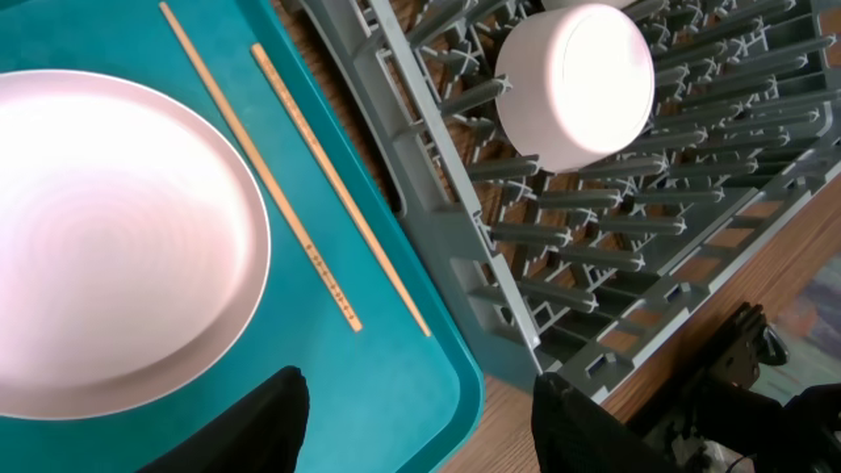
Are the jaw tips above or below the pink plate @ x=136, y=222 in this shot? Below.
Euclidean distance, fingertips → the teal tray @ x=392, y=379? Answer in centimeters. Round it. 25 cm.
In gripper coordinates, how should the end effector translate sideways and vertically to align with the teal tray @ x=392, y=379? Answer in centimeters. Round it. 2 cm left, 17 cm down.
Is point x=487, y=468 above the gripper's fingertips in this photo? No.
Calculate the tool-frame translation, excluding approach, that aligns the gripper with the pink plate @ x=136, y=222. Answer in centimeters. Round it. 17 cm left, 3 cm down.
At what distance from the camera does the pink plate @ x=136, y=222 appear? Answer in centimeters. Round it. 25 cm.
